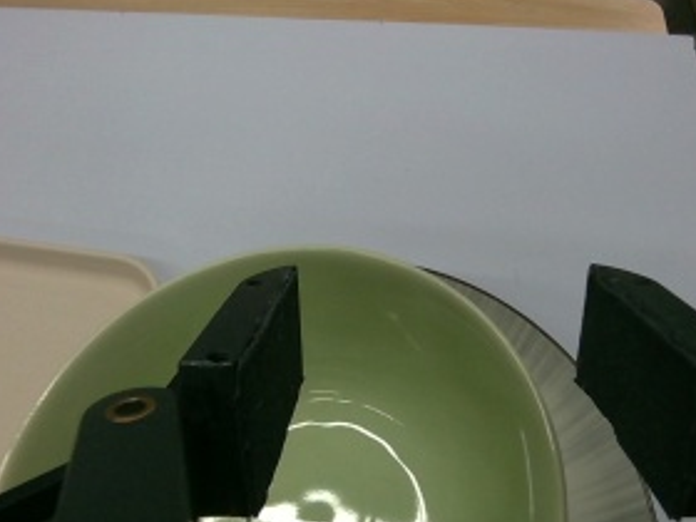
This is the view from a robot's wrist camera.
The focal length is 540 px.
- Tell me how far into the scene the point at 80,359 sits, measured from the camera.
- Approximately 135 mm.
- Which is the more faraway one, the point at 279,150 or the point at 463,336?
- The point at 279,150.
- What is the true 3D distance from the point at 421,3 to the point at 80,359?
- Approximately 360 mm.
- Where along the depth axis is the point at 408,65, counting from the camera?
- Approximately 327 mm.
